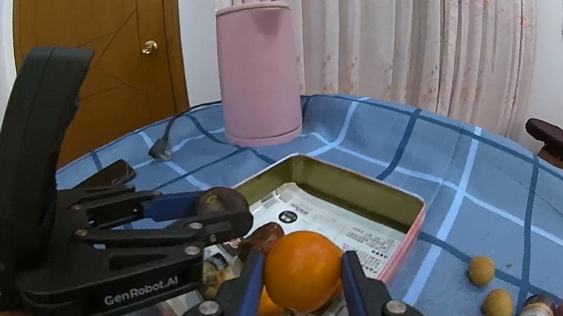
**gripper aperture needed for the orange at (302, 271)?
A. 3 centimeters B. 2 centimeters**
A

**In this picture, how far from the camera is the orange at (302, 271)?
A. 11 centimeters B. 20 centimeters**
A

